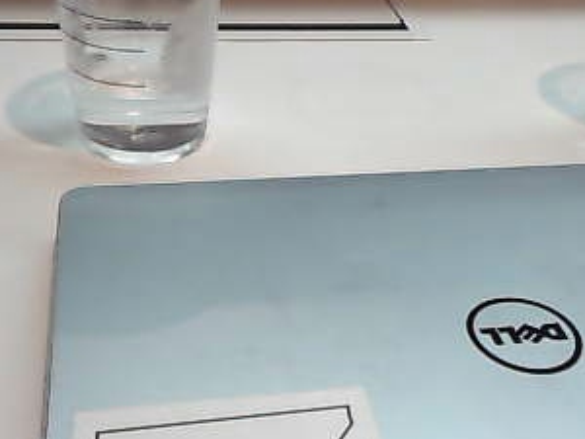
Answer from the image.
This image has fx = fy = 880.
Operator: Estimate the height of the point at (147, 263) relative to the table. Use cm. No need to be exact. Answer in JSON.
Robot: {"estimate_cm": 2}
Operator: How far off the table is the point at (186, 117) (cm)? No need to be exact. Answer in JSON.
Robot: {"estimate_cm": 2}
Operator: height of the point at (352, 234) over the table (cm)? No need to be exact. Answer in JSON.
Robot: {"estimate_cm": 2}
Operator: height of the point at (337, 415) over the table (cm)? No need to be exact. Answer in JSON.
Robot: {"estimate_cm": 2}
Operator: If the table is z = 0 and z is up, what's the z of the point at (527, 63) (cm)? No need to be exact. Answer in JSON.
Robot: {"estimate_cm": 0}
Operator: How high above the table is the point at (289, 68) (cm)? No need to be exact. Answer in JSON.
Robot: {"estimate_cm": 0}
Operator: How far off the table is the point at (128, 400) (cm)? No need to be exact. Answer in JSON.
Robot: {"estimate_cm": 2}
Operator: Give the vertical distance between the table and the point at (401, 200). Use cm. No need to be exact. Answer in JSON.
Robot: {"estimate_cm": 2}
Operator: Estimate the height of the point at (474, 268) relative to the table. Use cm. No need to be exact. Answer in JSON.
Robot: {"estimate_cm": 2}
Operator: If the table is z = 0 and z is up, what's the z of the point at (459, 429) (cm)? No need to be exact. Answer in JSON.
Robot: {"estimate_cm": 2}
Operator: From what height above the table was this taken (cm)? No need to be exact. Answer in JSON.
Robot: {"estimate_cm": 22}
